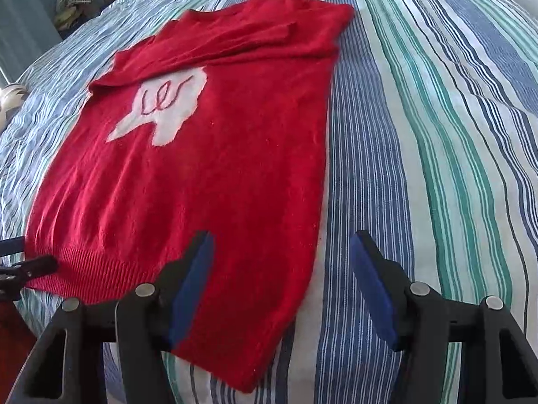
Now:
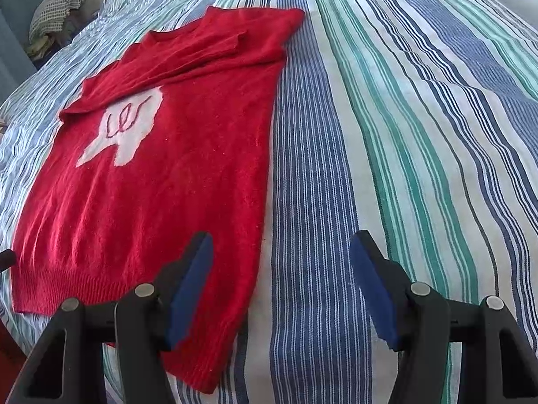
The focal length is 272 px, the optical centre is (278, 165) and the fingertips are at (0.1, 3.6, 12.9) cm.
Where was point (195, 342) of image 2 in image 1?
[237, 340]
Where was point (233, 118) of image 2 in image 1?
[286, 110]
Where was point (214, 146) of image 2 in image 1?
[266, 136]
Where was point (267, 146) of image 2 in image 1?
[323, 142]
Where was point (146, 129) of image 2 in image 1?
[188, 110]
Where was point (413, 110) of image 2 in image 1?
[463, 124]
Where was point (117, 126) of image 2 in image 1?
[155, 104]
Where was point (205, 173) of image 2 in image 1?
[255, 163]
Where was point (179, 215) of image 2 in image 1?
[225, 205]
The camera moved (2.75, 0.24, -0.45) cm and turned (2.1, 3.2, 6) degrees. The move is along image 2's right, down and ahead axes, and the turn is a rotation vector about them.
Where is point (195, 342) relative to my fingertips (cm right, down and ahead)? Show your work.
Same point in image 1: (237, 340)
Lens distortion: too large to triangulate
Depth by eye ≈ 12.1 cm
Right of the camera ≈ -4.6 cm
Down from the camera ≈ 9.7 cm
From the fingertips = (right, down, depth) - fingertips = (-4.6, 9.7, 12.1) - (0.1, 3.6, 12.9) = (-4.7, 6.1, -0.8) cm
Would closing now pinch that exact spot? no
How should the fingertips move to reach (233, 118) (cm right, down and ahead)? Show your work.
Same point in image 1: (286, 110)
Lens distortion: small
Corrected for the turn = (286, 110) rotated by (-2.1, -3.2, -6) degrees = (266, 121)
Parallax in x = 266 - 233 = 33 px
Pixels from centre = 266 - 278 = -12 px
Depth = (focal length × move right - pixels from centre × move ahead) / parallax = (272 × 2.75 - (-12) × (-0.45)) / 33 = (748 - 5.4) / 33 = 742.6 / 33 = 22.5 cm
Right of the camera = (x - centre x) × depth / focal length = (233 - 278) × 22.5 / 272 = -3.7 cm
Down from the camera = (y - centre y) × depth / focal length = (118 - 165) × 22.5 / 272 = -3.9 cm
From the fingertips = (right, down, depth) - fingertips = (-3.7, -3.9, 22.5) - (0.1, 3.6, 12.9) = (-3.8, -7.5, 9.6) cm
Would closing now pinch that exact spot? no
